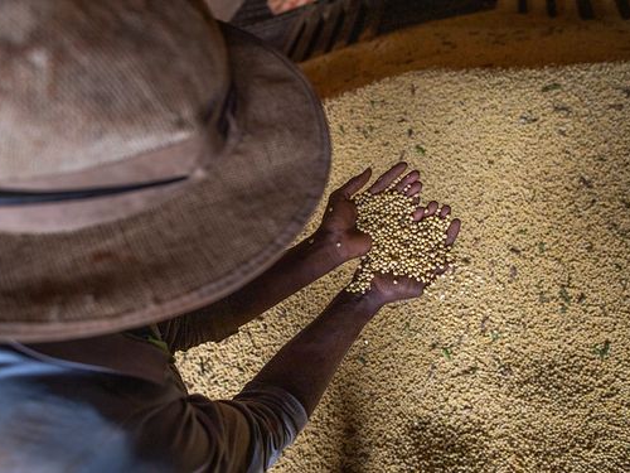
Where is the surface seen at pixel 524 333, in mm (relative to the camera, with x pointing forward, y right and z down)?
(1438, 454, 210)

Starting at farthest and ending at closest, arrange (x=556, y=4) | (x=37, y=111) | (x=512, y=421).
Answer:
(x=556, y=4) → (x=512, y=421) → (x=37, y=111)

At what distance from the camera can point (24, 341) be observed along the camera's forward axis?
73 cm

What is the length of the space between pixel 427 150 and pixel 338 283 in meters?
0.41

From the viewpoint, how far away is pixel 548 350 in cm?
141

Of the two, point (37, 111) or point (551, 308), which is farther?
point (551, 308)

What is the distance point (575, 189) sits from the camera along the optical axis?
1520 millimetres

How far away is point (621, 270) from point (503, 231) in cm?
27

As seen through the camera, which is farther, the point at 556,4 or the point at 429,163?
the point at 556,4

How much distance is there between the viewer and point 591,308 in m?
1.41

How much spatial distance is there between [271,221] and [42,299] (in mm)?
272

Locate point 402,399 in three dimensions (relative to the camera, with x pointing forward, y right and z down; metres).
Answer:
(1.48, 0.19, 0.36)

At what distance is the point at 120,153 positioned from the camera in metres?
0.66

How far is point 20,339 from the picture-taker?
0.71 m

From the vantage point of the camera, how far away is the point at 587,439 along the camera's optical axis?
4.32ft

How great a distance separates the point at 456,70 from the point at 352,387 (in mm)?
892

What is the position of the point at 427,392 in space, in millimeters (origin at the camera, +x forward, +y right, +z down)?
(1459, 247, 342)

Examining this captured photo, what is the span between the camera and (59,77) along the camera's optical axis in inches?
24.8

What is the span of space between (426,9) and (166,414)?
5.55 feet

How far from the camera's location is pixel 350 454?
4.84ft

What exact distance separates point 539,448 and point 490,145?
2.36 feet

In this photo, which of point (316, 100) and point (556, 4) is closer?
point (316, 100)

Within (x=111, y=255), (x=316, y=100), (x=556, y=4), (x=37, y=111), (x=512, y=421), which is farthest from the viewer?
(x=556, y=4)
